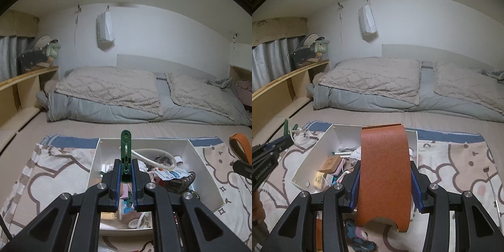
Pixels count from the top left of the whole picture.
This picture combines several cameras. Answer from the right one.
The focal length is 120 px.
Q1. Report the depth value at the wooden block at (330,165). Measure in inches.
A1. 13.5 in.

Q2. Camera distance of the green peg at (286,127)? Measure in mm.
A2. 196 mm.

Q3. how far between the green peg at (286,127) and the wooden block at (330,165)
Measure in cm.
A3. 19.5 cm.

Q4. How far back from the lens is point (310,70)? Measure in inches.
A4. 43.5 in.

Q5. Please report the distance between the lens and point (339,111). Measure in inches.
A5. 30.3 in.

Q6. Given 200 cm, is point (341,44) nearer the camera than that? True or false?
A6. True.

